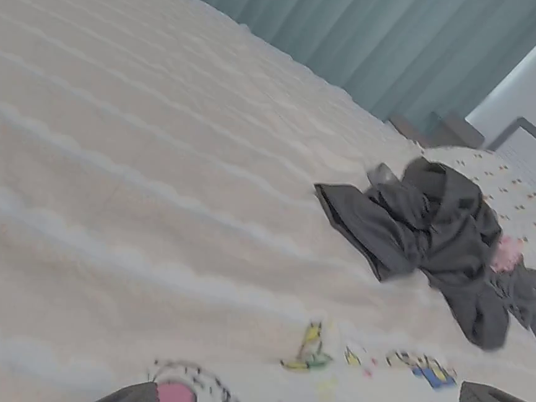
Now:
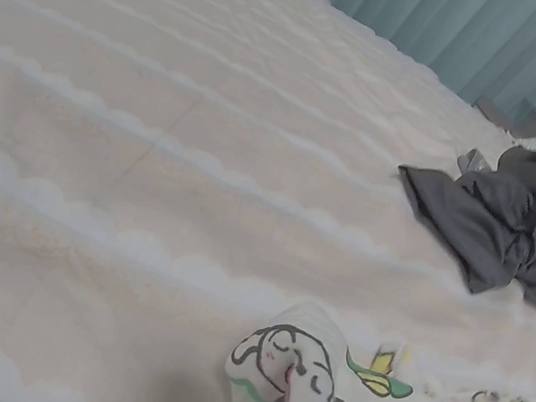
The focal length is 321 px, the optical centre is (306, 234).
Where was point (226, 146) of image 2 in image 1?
[177, 177]
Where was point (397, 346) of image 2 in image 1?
[322, 319]
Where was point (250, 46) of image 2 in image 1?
[185, 83]
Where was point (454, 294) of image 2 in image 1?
[365, 281]
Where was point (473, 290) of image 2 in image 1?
[380, 278]
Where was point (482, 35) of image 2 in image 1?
[392, 55]
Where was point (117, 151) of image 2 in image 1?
[96, 184]
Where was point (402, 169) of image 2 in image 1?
[317, 186]
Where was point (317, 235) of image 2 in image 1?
[254, 243]
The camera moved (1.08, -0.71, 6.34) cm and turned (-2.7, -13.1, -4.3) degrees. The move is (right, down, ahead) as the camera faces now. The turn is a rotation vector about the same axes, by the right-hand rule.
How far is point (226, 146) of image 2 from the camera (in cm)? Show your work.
Same point in image 1: (177, 177)
Lens distortion: too large to triangulate
Depth by eye ≈ 21.0 cm
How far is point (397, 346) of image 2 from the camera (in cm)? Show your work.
Same point in image 1: (322, 319)
Lens distortion: too large to triangulate
Depth by eye ≈ 17.7 cm
